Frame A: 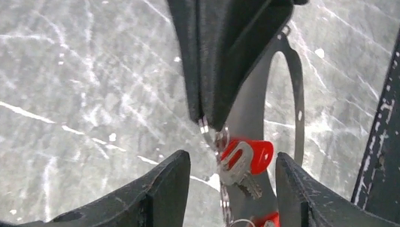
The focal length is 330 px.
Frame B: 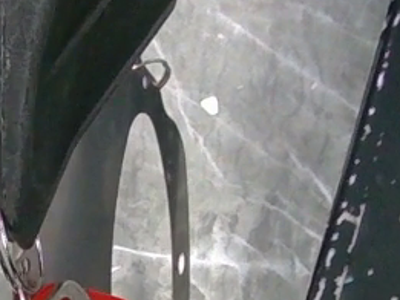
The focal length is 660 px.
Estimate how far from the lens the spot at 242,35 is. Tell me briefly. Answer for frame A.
Depth: 15.2 cm.
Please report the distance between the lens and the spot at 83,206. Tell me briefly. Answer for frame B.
The camera is 17.8 cm from the spot at 83,206.
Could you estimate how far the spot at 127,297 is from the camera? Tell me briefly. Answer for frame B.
It's about 31.1 cm away.
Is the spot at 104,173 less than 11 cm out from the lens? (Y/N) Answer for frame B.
N
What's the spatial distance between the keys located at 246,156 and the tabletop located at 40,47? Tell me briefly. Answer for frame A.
The distance is about 35.1 cm.
